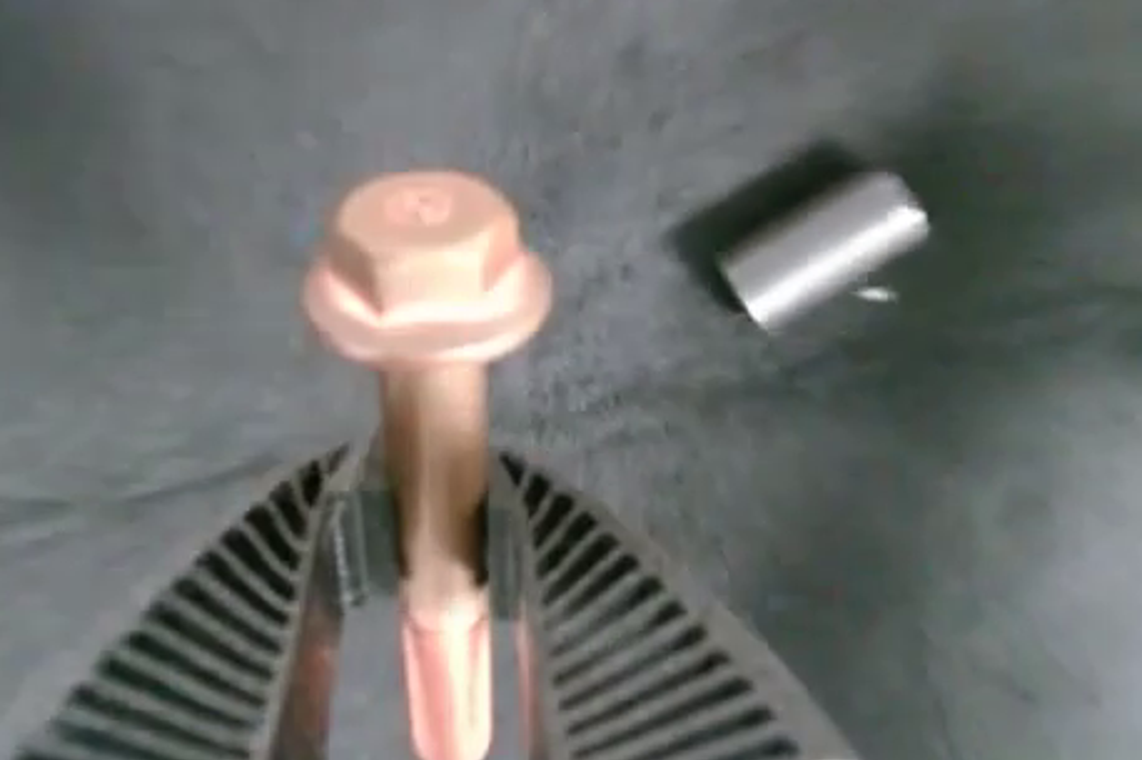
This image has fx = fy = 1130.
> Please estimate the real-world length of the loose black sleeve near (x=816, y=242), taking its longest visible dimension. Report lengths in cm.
Estimated 3.5 cm.
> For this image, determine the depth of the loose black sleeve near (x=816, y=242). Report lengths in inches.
I'd estimate 7.8 in.
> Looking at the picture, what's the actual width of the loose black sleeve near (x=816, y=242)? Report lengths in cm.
1.6 cm
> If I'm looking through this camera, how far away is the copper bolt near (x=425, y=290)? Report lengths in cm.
Estimated at 10.4 cm.
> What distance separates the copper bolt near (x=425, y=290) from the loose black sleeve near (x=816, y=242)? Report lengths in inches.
Around 4.5 in.
